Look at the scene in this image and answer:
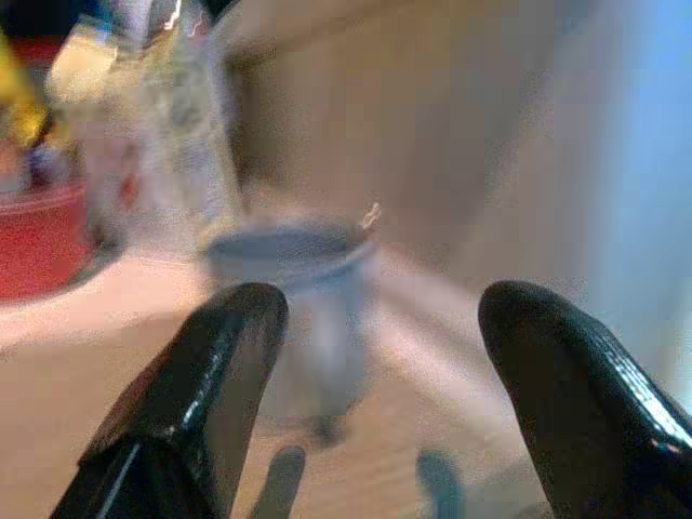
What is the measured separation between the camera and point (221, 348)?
6.9cm

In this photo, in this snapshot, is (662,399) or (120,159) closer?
(662,399)

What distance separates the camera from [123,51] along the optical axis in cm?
40.1

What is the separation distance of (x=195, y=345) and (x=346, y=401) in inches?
5.94

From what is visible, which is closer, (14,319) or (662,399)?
(662,399)

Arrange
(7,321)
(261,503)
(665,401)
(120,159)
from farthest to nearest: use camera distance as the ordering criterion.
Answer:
(120,159) → (7,321) → (261,503) → (665,401)

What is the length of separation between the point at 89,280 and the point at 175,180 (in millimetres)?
116

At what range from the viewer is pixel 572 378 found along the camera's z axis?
2.72 inches

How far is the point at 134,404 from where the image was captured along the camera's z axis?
0.196 feet

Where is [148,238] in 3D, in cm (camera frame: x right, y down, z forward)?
(-19.7, -2.0, 43.0)

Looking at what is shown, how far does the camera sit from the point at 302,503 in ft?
0.535

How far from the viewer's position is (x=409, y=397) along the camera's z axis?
0.686 feet

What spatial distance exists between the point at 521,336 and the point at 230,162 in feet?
1.325

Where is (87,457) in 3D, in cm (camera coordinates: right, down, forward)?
(-3.4, 2.6, 5.7)

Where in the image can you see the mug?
(293, 314)

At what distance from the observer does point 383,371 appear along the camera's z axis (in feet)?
0.743

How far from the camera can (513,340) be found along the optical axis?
89mm

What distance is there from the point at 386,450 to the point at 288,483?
42 millimetres
